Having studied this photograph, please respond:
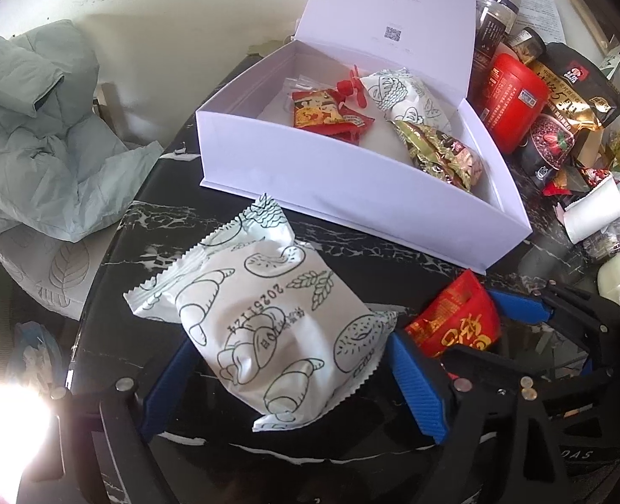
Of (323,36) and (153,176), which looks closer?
(153,176)

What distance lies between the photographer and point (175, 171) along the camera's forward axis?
0.561ft

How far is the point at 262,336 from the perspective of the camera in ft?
0.28

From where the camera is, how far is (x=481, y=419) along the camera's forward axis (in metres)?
0.05

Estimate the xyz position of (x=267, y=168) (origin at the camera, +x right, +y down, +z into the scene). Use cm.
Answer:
(-2.4, -4.9, 14.4)

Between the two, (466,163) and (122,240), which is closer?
(122,240)

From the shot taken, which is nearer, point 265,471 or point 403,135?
point 265,471

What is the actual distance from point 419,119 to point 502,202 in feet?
0.35

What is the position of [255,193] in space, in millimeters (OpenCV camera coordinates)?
(-35, -38, 165)

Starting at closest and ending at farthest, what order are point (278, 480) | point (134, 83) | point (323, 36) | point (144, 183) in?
point (278, 480) < point (144, 183) < point (323, 36) < point (134, 83)

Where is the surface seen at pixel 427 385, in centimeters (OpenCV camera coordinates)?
(4.0, 4.4, 7.3)

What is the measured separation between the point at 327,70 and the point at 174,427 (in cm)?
36.5

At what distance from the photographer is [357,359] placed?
9.6cm

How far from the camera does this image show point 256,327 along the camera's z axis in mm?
86

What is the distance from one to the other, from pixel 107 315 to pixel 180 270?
60 mm

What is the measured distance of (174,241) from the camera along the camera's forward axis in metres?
0.14

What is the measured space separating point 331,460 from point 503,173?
0.23 meters

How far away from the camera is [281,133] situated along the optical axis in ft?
0.40

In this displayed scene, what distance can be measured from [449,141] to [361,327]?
0.551 ft

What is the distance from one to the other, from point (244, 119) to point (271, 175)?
0.127 feet

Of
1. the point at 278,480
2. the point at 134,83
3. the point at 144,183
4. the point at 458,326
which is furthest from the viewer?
the point at 134,83

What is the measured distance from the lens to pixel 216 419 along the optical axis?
0.324ft

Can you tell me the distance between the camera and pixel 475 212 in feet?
0.43
